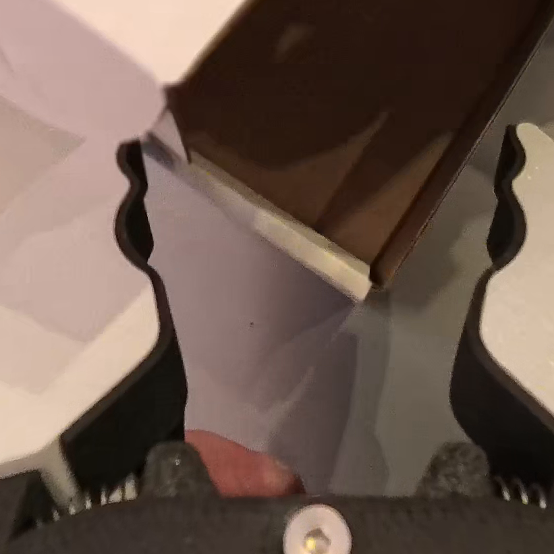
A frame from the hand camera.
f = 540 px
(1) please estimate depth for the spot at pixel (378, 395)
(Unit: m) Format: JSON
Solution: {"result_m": 0.186}
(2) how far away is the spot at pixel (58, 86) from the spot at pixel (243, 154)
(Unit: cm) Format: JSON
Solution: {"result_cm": 12.8}
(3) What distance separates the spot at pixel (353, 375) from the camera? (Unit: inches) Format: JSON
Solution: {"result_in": 7.4}
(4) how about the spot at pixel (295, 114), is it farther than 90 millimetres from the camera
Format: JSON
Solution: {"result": true}
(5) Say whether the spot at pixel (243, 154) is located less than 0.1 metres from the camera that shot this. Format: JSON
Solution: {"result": false}
